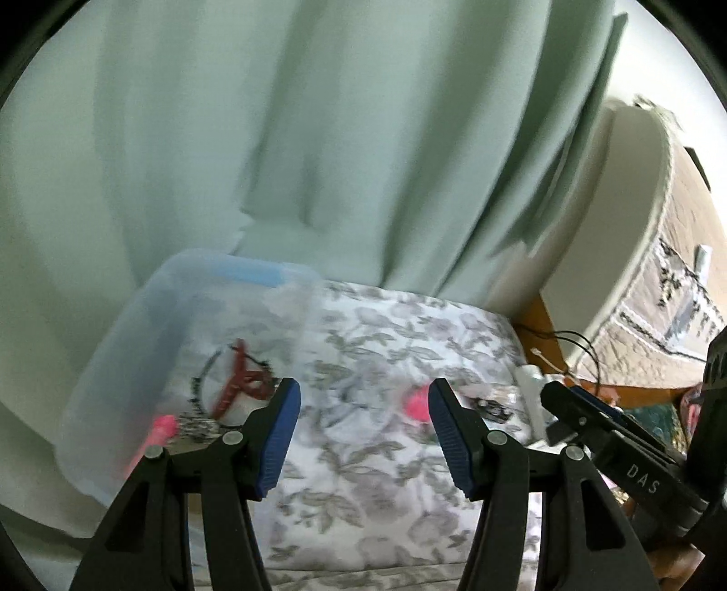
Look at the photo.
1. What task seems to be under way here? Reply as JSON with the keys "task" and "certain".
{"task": "sorting small items between a surface and a bin", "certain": false}
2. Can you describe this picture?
A black two-fingered gripper is held over a bed-like surface with a grey floral cover, where a translucent bin holds a few small items, more small items lie nearby, and pale green fabric hangs behind.
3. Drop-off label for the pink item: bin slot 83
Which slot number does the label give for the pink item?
Bin slot 83
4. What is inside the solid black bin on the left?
The bin on the left isn't black but translucent, and it holds a few small items, including a red one and a pink one.
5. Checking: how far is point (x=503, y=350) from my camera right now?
507 millimeters.
